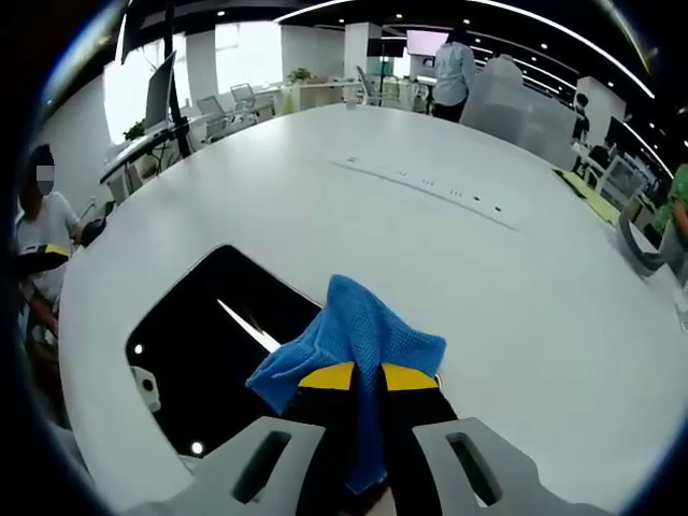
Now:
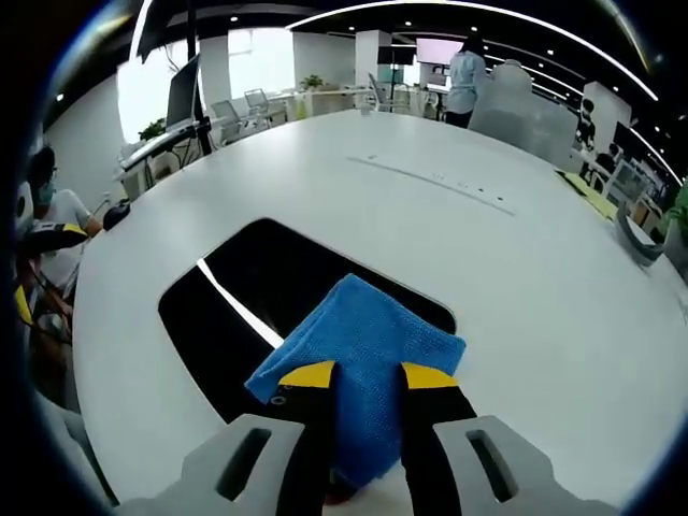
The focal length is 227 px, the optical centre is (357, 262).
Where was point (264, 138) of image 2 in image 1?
[246, 137]
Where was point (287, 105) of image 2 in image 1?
[274, 99]
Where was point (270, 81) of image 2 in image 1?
[257, 74]
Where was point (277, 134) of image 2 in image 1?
[260, 134]
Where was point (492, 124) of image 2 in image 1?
[485, 118]
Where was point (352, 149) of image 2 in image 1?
[335, 151]
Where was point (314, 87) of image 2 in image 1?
[302, 80]
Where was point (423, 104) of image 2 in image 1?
[412, 97]
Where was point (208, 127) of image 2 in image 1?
[186, 128]
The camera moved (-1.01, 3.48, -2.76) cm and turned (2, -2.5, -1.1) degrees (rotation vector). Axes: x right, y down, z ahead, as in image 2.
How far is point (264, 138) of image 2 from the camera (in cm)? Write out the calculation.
Match in image 1: (246, 137)
Lens distortion: too large to triangulate
Depth: about 57.1 cm
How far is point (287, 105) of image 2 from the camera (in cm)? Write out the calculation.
Match in image 1: (274, 99)
Lens distortion: too large to triangulate
Depth: about 346.4 cm
